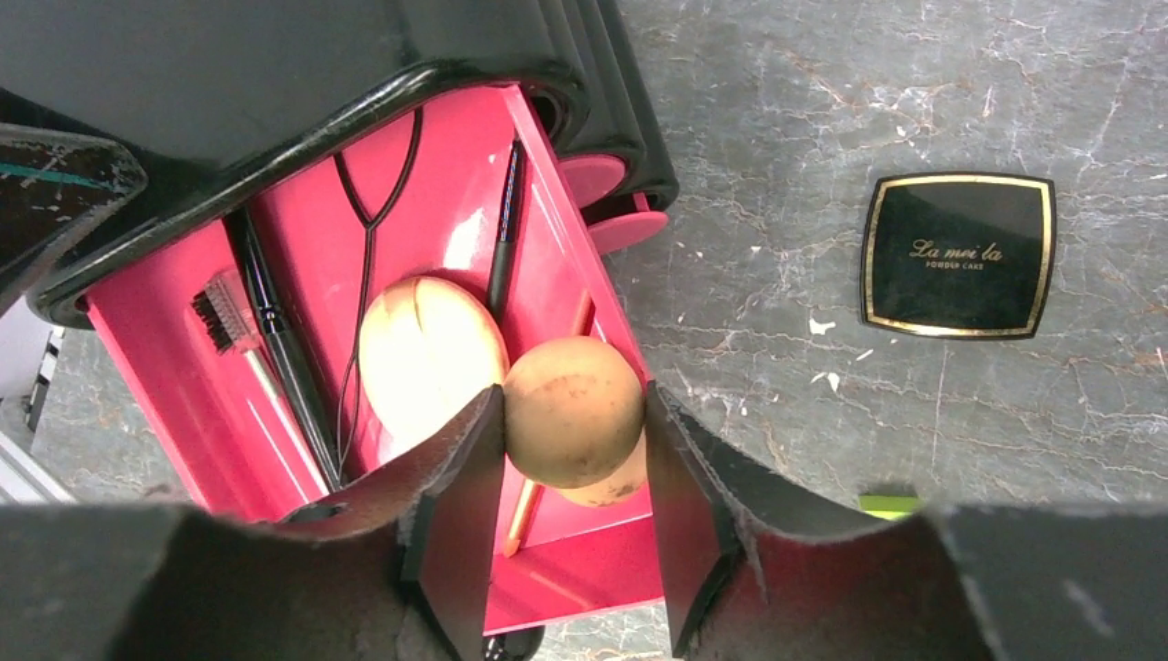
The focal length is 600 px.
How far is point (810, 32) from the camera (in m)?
0.271
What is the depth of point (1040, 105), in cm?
24.0
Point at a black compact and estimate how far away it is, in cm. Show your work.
Pixel: (959, 234)
Opposite edges: (952, 338), (963, 173)
Size in pixels = √((963 - 952)² + (338 - 173)²) = 165 px
True size ≈ 6.6 cm
Depth = focal length × true size / size in pixels = 600 × 6.6 / 165 = 24.0 cm
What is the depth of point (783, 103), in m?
0.276
